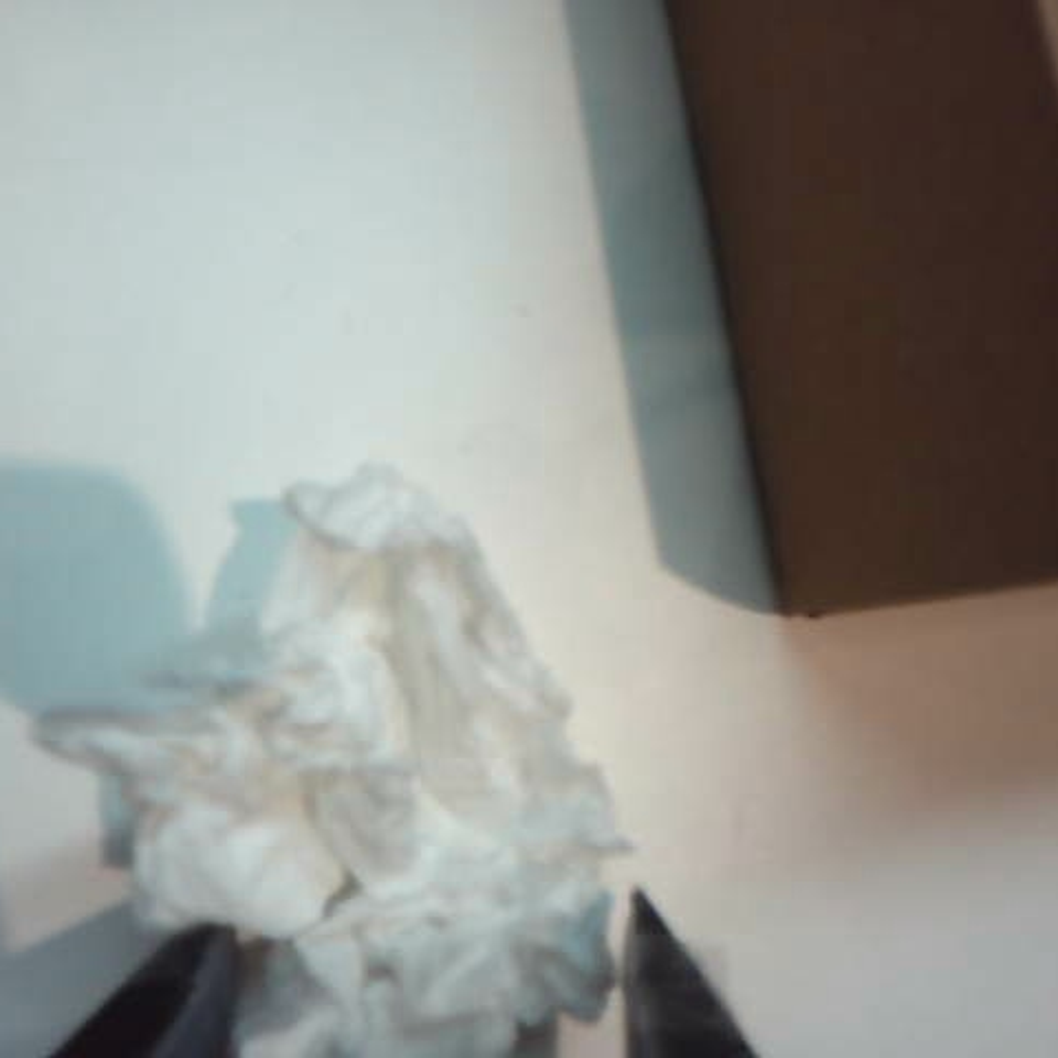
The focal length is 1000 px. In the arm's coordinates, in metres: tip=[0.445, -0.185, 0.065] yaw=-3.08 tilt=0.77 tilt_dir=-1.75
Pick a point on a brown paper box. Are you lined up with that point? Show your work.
Brown paper box: pixel (929, 289)
Spot straight below the gripper: (423, 925)
Error right in the picture: about 0.044 m
Error up in the picture: about 0.062 m
Picture right, in the arm's axes = (cos(yaw), sin(yaw)) = (cos(-3.08), sin(-3.08)) = (-0.998, -0.062)
Picture up, in the arm's axes = (-sin(yaw), cos(yaw)) = (0.062, -0.998)
Move = error right * picture right + error up * picture up = 0.044 * (-0.998, -0.062) + 0.062 * (0.062, -0.998) = (-0.040, -0.065) m
Goal = tip + move = (0.445, -0.185) + (-0.040, -0.065) = (0.405, -0.250) m
Length of the move = sqrt((-0.040)^2 + (-0.065)^2) = 0.076 m
Lined up (within 0.02 m)? 0.076 >= 0.02, so no
